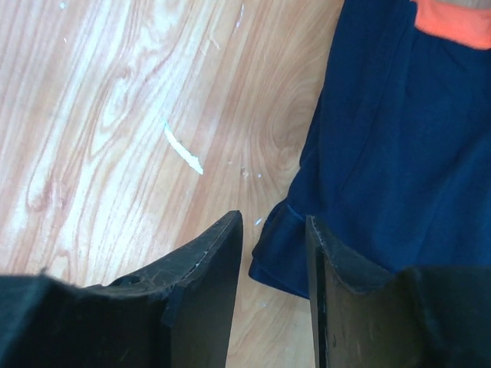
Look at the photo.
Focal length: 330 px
Input: Is the underwear seen at (466, 90) inside 74 millimetres of the manipulator's finger tips? Answer yes or no.
Output: No.
